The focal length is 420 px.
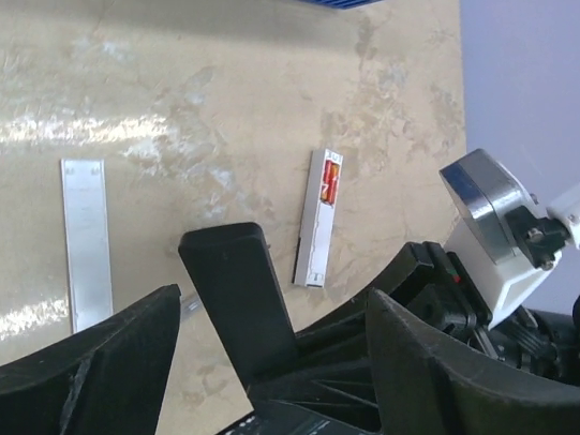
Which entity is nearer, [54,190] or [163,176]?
[54,190]

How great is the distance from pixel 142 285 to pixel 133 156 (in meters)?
0.103

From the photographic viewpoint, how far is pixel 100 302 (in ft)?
1.026

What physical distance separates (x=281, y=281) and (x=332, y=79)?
24.1 centimetres

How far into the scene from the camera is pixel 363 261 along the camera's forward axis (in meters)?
0.547

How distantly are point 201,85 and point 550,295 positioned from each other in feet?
2.323

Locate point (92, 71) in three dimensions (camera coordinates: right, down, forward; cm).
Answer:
(-14.4, -10.7, 30.7)

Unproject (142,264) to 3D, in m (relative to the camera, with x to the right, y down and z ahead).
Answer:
(-0.119, 0.038, 0.337)

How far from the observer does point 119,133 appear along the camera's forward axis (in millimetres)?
322

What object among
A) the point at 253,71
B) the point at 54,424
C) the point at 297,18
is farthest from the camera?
the point at 297,18

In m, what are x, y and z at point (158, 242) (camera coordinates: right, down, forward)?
(-0.109, 0.021, 0.346)

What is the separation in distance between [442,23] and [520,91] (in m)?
0.177

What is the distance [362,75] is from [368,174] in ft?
0.410

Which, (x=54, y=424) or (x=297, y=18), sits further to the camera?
(x=297, y=18)

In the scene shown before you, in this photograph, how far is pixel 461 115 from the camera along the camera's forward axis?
736mm

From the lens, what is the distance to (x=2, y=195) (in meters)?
0.270

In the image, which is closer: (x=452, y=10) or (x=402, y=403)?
(x=402, y=403)

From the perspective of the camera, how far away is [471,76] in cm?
75.0

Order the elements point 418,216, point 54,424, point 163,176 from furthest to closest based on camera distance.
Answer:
1. point 418,216
2. point 163,176
3. point 54,424

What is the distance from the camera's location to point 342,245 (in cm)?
51.5

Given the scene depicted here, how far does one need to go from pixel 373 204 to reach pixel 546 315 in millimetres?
328

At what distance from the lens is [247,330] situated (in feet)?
0.695

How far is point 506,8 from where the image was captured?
690 mm
